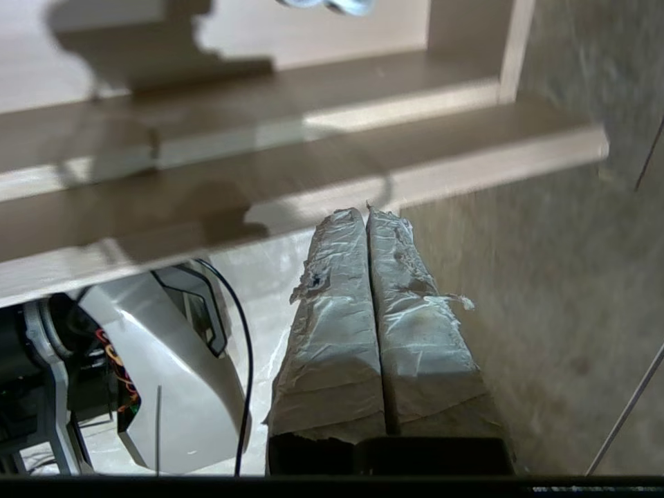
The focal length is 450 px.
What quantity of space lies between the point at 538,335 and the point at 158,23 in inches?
22.25

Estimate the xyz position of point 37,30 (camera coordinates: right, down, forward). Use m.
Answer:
(-0.235, -0.174, 0.348)

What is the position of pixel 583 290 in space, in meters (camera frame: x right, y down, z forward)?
(0.286, 0.047, 0.508)

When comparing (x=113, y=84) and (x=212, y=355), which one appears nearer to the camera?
(x=113, y=84)

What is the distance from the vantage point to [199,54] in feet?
1.299

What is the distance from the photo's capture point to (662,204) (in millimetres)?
396

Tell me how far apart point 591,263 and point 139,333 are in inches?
20.31

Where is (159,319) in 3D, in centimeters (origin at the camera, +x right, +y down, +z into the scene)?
(-20.6, 8.4, 52.6)

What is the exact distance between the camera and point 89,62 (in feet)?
1.217

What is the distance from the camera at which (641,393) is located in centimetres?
47.0

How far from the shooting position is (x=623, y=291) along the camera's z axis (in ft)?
1.501

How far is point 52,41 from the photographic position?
35.5 cm

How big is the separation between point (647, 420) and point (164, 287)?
0.556 meters

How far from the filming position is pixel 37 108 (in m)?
0.374

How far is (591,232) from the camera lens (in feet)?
1.575

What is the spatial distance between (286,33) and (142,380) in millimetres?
432

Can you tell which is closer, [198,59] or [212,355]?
[198,59]

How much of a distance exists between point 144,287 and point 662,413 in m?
0.573

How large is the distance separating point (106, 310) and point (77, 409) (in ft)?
0.793

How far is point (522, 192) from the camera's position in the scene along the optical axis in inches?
22.06
